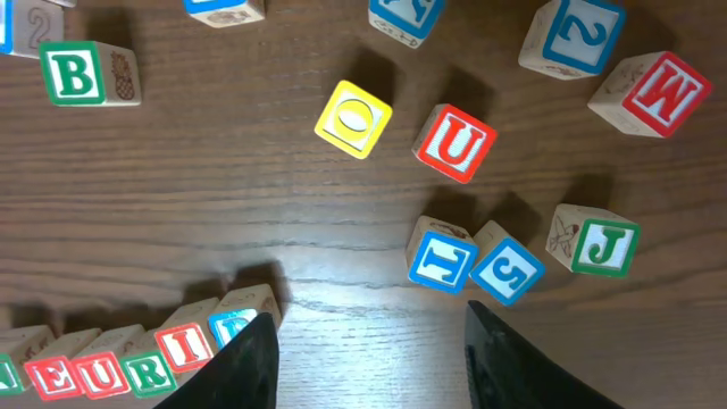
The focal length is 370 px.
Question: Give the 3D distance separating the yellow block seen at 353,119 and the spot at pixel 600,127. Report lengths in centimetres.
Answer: 14.0 centimetres.

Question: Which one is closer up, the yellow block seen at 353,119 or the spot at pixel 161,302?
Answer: The yellow block seen at 353,119.

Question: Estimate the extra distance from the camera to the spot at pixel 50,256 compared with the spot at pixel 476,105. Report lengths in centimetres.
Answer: 3.7 centimetres.

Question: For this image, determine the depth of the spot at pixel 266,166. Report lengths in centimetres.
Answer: 22.0 centimetres.

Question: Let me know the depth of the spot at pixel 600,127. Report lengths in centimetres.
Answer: 20.5 centimetres.

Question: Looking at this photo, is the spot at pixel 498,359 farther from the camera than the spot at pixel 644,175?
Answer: Nope.

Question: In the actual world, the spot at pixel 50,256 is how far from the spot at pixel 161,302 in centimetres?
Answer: 7.9 centimetres.

